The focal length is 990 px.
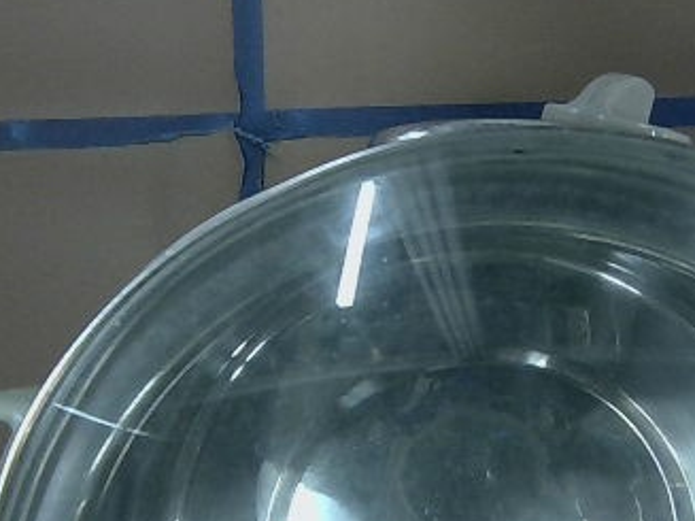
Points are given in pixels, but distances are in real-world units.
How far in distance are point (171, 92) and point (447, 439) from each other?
148 millimetres

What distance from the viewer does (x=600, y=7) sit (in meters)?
0.332

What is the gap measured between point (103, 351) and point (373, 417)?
0.359ft

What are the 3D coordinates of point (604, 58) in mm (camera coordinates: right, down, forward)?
(86, -68, 332)

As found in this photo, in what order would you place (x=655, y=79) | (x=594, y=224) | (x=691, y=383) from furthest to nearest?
(x=655, y=79) > (x=691, y=383) > (x=594, y=224)

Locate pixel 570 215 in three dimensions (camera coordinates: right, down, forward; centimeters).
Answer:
(4.9, -1.0, 21.5)

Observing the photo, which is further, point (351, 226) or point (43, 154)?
point (43, 154)

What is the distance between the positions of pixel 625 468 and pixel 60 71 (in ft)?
0.745

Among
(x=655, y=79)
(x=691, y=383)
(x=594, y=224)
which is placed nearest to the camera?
(x=594, y=224)

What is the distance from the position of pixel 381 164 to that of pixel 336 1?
14.6 cm

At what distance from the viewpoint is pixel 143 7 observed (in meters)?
0.344

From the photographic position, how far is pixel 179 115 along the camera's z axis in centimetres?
34.4

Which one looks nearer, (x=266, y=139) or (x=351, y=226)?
(x=351, y=226)

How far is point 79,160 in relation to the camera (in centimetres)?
34.8

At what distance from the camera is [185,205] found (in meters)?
0.346

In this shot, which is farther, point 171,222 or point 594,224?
point 171,222

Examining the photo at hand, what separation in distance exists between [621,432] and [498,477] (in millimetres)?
41

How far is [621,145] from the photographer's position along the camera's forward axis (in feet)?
0.663

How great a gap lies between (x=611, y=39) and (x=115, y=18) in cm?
16.5

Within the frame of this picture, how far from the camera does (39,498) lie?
0.217m

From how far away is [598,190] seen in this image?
0.689ft

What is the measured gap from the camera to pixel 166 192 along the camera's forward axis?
1.135 feet

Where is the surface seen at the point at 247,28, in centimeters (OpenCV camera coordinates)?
(-3.3, -7.7, 34.2)
